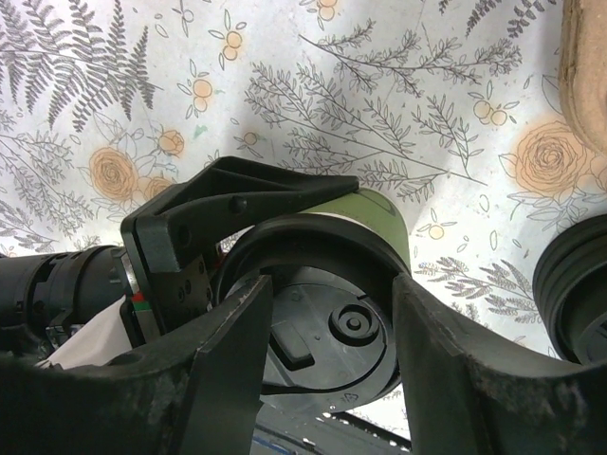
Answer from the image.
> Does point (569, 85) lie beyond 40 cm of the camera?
no
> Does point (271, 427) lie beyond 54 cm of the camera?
no
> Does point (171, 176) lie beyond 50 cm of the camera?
no
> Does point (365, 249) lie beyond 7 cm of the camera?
yes
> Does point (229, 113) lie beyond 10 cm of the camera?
yes
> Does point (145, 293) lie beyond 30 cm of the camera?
no
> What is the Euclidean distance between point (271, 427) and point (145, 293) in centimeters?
~24.7 cm
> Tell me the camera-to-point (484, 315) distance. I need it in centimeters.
It's roughly 26.3 cm from the lens.
